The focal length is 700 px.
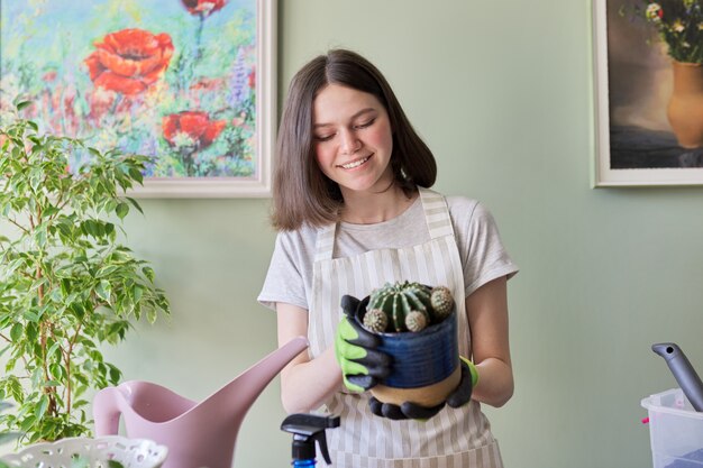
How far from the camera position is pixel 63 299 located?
1350mm

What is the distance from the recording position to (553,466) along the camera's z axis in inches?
59.0

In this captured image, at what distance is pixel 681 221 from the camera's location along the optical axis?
150 cm

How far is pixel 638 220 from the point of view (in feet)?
4.95

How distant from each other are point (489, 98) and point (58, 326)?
103cm

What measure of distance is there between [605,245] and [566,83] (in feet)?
1.18

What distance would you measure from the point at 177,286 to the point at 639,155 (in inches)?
40.8

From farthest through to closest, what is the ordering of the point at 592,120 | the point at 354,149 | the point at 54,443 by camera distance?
the point at 592,120 → the point at 354,149 → the point at 54,443

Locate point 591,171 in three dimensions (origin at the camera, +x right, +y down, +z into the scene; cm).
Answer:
(51, -13, 150)

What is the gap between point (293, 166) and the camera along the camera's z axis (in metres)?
1.17

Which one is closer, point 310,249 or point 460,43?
point 310,249

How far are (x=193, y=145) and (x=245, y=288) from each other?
0.34 metres

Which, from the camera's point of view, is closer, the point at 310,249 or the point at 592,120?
the point at 310,249

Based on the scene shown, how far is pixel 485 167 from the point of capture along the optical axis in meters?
1.52

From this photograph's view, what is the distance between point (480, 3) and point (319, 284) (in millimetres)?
758

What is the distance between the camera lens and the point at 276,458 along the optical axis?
1.53 meters

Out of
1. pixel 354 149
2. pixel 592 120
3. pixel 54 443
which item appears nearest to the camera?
pixel 54 443

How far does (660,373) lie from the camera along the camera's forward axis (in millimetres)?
1492

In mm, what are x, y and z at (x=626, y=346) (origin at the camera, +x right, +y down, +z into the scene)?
(586, 240, 1500)

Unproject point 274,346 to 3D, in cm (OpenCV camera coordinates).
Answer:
(-17, 25, 154)

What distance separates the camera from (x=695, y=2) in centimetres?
149

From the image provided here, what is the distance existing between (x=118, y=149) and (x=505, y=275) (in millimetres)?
863

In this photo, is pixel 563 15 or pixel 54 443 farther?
pixel 563 15
